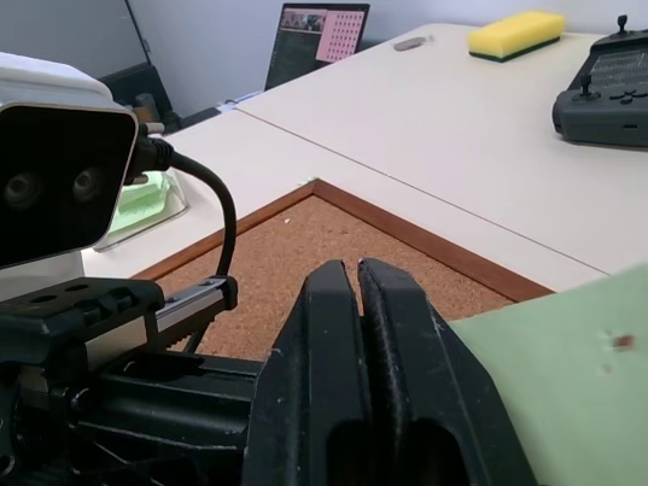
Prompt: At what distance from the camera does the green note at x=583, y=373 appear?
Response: 7.1 cm

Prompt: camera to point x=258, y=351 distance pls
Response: 26.0 cm

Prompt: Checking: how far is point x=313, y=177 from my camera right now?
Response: 44.0 cm

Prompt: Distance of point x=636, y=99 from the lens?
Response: 35.4 cm

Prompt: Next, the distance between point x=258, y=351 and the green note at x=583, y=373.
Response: 20.6 cm

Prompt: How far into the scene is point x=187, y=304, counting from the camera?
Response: 13.6 cm

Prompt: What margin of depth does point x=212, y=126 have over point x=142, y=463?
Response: 53.4 cm

